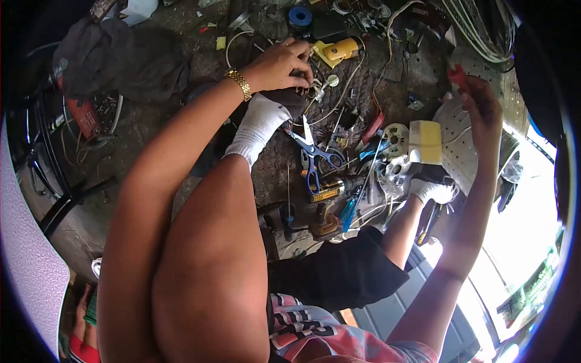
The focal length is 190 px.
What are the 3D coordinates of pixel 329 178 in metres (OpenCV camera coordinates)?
(0.142, -0.010, 0.565)

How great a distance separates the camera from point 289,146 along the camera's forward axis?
0.499 m

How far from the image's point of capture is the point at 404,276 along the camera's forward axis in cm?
35.8

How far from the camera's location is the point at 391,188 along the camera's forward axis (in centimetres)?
62.1

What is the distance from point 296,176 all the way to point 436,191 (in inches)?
21.61

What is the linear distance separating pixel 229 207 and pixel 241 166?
0.427ft

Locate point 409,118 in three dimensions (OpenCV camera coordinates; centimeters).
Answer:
(42.4, -21.5, 49.8)

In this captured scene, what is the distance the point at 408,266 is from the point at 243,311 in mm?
863

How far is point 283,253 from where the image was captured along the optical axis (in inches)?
29.32

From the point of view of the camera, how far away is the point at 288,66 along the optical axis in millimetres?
270

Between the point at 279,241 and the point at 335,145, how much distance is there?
43.5 centimetres

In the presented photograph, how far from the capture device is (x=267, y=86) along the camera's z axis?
0.923 feet

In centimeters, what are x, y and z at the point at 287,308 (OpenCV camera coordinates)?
(0.6, 19.5, 24.1)

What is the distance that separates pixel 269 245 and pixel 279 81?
48.3cm

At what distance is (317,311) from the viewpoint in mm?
242

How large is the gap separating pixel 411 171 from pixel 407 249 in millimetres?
346

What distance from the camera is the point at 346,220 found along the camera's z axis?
675 mm

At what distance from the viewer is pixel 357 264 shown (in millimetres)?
408
